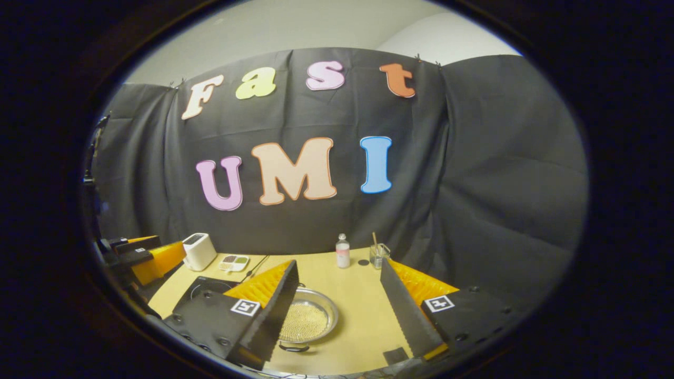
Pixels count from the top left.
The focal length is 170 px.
Question: Depth estimate for the spot at (268,119), please. Use inches.
Answer: Its depth is about 26.0in.

Question: Estimate the true distance between the spot at (433,226) and the spot at (253,168). Use inches.
Answer: I'd say 40.1in.

Question: Compute the depth of the spot at (236,241) in camera coordinates. Use inches.
Answer: 30.6in from the camera.

Question: Camera-to-spot at (253,168) range? Use inches.
Answer: Looks like 27.6in.

Question: What's the length of the vector from the spot at (231,109) to the spot at (421,246)? Use inches.
Answer: The distance is about 53.4in.

Question: From the camera's point of view, which is nearer: the spot at (231,109) or the spot at (433,226)?
Answer: It looks like the spot at (231,109) is nearer.

Question: Camera distance of the spot at (421,246)? Use inches.
Answer: Somewhere near 35.3in.

